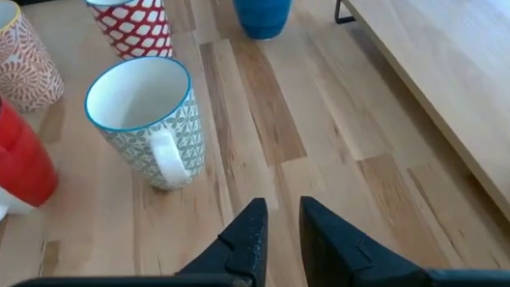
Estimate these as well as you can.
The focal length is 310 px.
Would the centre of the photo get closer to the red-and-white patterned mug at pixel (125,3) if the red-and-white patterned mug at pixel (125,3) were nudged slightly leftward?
No.
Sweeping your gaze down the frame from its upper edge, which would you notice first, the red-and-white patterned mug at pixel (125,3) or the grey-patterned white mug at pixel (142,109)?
The red-and-white patterned mug.
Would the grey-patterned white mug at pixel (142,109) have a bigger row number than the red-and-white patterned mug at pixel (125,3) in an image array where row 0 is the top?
Yes.
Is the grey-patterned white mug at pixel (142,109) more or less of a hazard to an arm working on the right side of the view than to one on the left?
Less.
